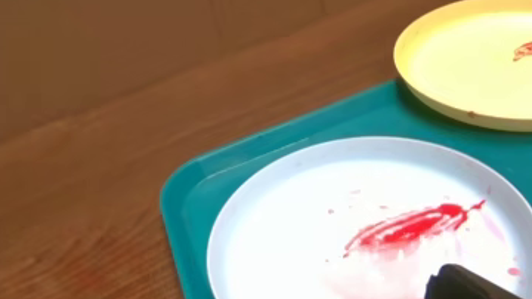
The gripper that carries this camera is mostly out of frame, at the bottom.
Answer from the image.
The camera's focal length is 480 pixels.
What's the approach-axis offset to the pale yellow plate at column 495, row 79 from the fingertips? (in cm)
about 29.8 cm

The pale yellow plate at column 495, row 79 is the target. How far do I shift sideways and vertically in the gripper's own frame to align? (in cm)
right 24.8 cm, then down 7.3 cm

